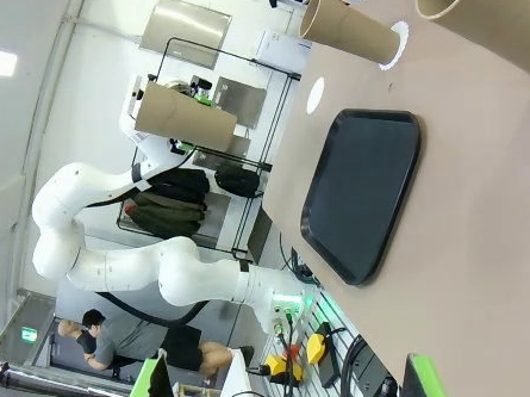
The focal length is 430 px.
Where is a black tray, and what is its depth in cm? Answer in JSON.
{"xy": [365, 168], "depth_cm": 68.3}
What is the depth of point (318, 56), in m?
1.074
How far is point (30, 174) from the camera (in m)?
3.721
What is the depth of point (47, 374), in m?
3.631
